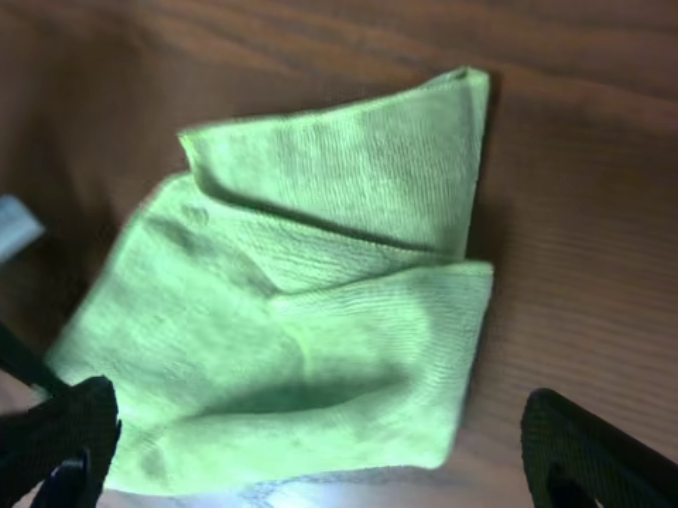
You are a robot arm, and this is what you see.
**Question:** Left of the end effector or right of it, where's the cloth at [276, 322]?
**Answer:** left

**Question:** Along the approach axis only, how far from the fingertips to the cloth? A rough figure will do. Say it as you would aloud.
**Answer:** thirteen centimetres

